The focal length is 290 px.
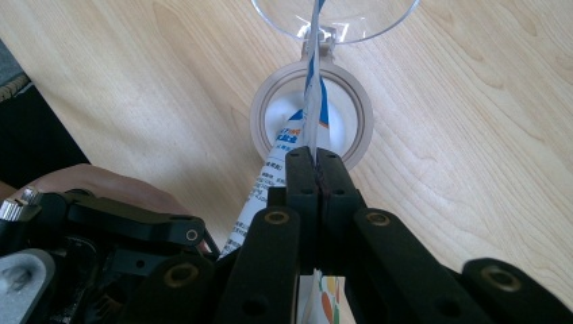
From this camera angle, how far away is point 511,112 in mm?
281

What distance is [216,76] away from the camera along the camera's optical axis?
0.915ft

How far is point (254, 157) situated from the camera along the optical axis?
278mm

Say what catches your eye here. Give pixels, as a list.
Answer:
- clear glass (334, 15)

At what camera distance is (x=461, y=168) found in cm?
28.0

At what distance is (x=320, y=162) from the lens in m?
0.108

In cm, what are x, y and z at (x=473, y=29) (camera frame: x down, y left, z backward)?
(-12.8, -18.1, -28.2)

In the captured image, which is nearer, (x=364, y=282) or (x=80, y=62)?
(x=364, y=282)

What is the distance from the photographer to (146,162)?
10.91 inches

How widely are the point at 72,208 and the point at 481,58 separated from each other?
341mm

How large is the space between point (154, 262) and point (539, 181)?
13.36 inches

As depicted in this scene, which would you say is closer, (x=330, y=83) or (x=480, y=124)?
(x=330, y=83)

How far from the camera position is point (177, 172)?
10.91 inches

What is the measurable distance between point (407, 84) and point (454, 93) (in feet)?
0.153

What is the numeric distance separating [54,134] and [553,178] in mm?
528

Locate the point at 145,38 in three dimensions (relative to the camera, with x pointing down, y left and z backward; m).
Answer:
(-0.118, 0.134, -0.279)

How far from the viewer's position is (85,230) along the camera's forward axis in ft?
0.394

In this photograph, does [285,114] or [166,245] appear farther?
[285,114]
